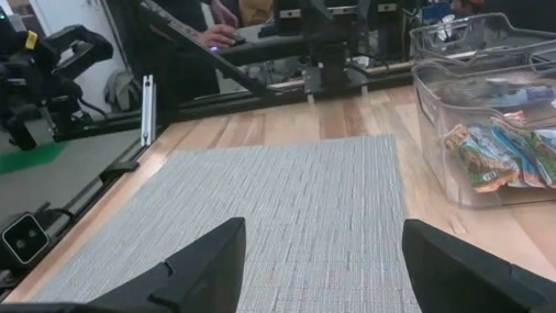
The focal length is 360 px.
In this image, the depth of point (149, 131) is roughly 28 in.
Of the pair point (321, 84) and point (166, 308), the one farther out is point (321, 84).
Point (80, 297) appears at a camera distance of 13 in.
The distance separating point (149, 131) and point (175, 145) is roughly 3 in.
The estimated distance from point (421, 260) to point (206, 73) is 30 in.
Between point (421, 260) and point (206, 73), the lens is nearest to point (421, 260).
The distance between the camera and point (175, 145) comes out to 26 in.
